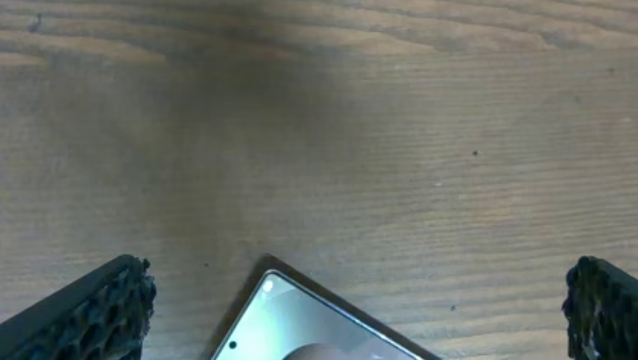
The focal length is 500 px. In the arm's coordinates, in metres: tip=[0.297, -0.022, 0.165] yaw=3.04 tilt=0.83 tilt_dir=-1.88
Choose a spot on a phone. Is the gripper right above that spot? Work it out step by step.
Phone: at (302, 339)
Where the gripper would land: (288, 289)
Offset right in the picture ≈ 0.008 m
Offset up in the picture ≈ -0.023 m
Picture right, in the arm's axes = (cos(yaw), sin(yaw)) = (cos(3.04), sin(3.04)) = (-0.995, 0.101)
Picture up, in the arm's axes = (-sin(yaw), cos(yaw)) = (-0.101, -0.995)
Move = offset right * picture right + offset up * picture up = 0.008 * (-0.995, 0.101) + (-0.023) * (-0.101, -0.995) = (-0.006, 0.024) m
Target = tip + move = (0.297, -0.022) + (-0.006, 0.024) = (0.291, 0.002) m
Distance to move = sqrt((-0.006)^2 + 0.024^2) = 0.025 m
Lined up (within 0.02 m)? 0.025 >= 0.02, so no
